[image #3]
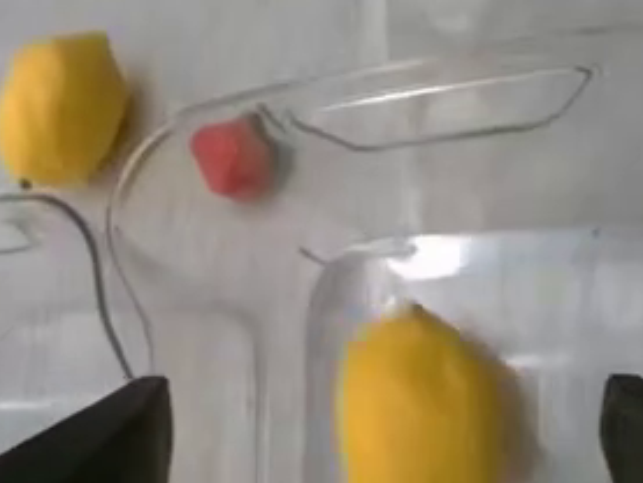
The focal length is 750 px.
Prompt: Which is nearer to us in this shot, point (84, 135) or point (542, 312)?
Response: point (542, 312)

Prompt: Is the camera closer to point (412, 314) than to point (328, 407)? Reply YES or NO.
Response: YES

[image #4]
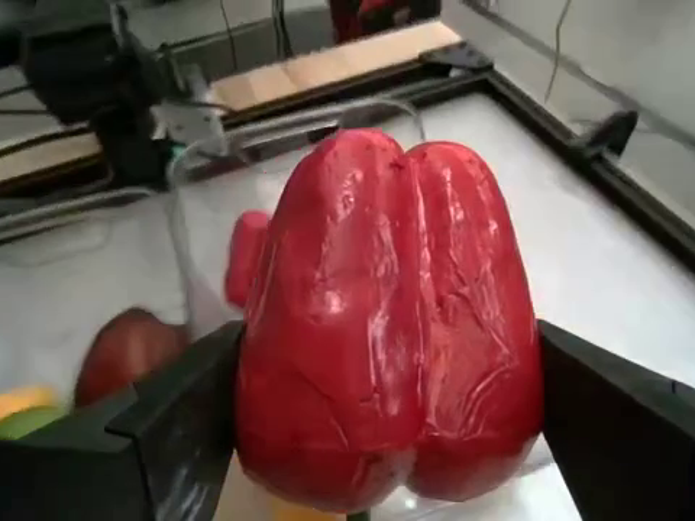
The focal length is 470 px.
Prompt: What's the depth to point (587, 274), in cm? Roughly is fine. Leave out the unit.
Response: 36

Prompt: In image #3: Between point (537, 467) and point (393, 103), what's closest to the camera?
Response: point (537, 467)

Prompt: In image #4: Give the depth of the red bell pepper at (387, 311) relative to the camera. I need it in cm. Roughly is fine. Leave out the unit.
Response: 8

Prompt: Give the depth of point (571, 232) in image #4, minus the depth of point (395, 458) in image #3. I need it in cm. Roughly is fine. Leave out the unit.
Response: 17

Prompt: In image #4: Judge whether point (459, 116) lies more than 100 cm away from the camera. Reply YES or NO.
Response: NO

